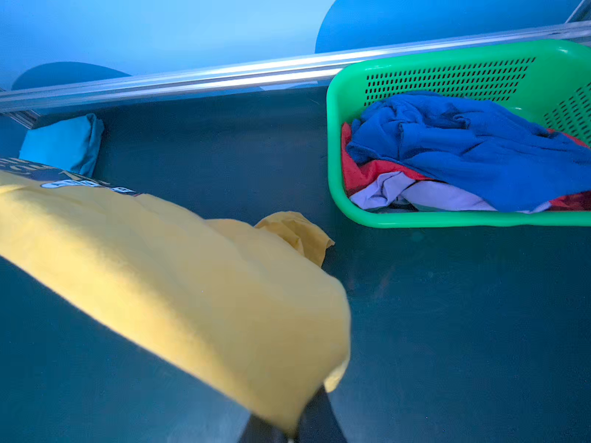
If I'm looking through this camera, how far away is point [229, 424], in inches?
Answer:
Maybe 13.5 inches.
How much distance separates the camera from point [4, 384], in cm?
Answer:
About 39.3 centimetres from the camera.
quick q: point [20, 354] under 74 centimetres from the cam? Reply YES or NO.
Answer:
YES.
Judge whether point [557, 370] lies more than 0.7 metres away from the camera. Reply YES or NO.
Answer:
NO.
